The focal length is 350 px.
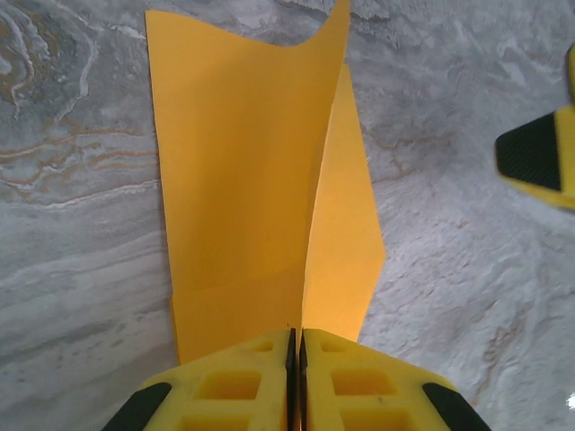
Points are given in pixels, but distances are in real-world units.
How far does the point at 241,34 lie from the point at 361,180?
0.080 m

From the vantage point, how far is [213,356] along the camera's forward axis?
7.3cm

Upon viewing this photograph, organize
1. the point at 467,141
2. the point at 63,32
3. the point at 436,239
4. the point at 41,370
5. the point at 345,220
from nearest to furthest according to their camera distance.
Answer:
the point at 41,370, the point at 63,32, the point at 345,220, the point at 436,239, the point at 467,141

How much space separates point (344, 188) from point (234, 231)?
57 mm

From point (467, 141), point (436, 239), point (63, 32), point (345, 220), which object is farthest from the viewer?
point (467, 141)

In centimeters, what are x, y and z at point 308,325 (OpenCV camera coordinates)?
(0.6, 4.0, 13.0)

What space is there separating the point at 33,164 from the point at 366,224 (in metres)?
0.122

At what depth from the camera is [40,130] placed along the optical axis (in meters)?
0.098

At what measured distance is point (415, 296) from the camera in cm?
16.3

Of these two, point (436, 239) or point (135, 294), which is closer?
point (135, 294)

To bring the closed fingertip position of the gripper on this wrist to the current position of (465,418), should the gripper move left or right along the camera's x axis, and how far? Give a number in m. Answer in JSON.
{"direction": "right", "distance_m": 0.025}

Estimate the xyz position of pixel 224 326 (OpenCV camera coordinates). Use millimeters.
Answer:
(-22, 35, 112)

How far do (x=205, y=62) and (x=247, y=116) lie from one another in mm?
25

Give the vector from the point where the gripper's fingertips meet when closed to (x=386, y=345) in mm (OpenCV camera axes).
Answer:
(38, 19, 54)

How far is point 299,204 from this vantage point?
0.140 meters

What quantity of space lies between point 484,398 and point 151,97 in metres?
0.200

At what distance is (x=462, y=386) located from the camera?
16.6 cm

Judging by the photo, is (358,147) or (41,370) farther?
(358,147)

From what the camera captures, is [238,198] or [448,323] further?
[448,323]

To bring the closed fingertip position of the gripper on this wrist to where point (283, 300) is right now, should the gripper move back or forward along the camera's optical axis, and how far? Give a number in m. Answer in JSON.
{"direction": "forward", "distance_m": 0.032}

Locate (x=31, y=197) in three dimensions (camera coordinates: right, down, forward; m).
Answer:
(-0.070, -0.005, 0.094)

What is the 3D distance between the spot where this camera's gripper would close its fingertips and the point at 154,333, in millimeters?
42

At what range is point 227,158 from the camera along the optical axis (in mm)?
126

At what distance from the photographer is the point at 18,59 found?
3.90 inches

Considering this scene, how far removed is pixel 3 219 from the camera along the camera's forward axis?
0.293 feet

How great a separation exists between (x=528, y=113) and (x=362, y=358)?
0.291m

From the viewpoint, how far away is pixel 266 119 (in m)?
0.138
